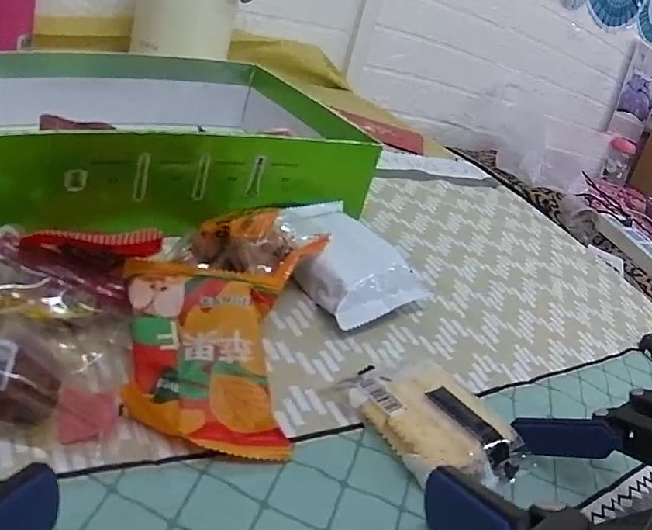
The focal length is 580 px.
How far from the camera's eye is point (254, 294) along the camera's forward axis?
0.880ft

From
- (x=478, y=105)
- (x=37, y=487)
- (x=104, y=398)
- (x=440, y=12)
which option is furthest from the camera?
(x=478, y=105)

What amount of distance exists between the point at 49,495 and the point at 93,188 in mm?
218

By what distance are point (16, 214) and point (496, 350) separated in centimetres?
29.1

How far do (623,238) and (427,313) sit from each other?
2.370ft

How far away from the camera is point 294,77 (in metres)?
0.864

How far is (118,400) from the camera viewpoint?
0.713 ft

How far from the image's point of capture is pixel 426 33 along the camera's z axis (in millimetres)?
987

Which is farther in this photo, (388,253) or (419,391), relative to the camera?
(388,253)

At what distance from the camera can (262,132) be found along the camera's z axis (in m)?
0.531

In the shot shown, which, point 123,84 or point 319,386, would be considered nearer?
point 319,386

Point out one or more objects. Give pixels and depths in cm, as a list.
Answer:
- open green box (154, 179): 31.7 cm
- white pouch (356, 272): 32.0 cm
- orange chip bag (205, 373): 23.0 cm

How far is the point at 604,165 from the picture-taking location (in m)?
1.487

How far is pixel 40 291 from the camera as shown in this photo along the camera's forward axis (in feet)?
0.758

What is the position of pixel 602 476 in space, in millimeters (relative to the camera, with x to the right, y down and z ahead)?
(151, 106, 269)

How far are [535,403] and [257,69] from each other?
1.274ft

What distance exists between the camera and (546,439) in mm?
254

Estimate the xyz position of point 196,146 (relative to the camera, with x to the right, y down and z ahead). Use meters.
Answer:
(-0.072, -0.068, 0.319)
